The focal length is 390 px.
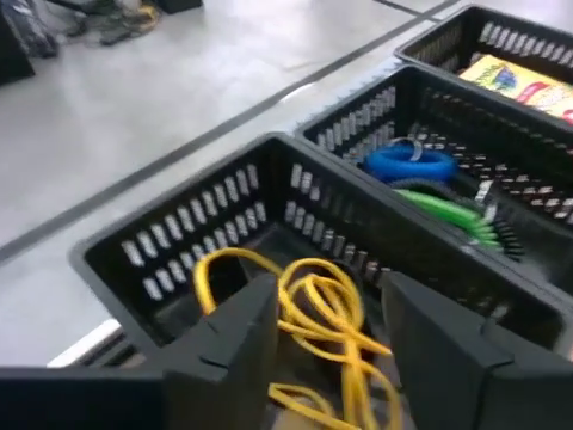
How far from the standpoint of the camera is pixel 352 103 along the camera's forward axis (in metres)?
0.229

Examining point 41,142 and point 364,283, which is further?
point 41,142

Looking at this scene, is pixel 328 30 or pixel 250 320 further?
pixel 328 30

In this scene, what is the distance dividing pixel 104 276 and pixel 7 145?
2.035 meters

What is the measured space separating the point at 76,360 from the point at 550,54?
0.422 m

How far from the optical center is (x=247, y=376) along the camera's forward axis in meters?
0.068

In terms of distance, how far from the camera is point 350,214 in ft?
0.620

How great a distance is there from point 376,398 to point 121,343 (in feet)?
0.688

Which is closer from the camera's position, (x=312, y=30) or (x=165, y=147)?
(x=165, y=147)

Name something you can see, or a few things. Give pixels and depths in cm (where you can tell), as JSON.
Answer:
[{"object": "green ring", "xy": [450, 207]}, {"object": "yellow-and-green crayon box", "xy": [540, 88], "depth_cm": 26.1}, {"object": "blue ring", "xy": [405, 158]}]

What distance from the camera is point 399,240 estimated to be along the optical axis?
173 mm

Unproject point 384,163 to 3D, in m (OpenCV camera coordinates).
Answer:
(0.061, -0.032, 0.238)

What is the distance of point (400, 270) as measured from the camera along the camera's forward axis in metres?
0.182

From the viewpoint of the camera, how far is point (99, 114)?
1.911 meters

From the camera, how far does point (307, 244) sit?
224 millimetres

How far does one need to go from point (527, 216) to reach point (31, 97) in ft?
7.835

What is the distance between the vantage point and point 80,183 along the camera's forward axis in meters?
1.601

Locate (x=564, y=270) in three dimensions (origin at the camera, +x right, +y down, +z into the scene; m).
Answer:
(0.153, 0.031, 0.206)
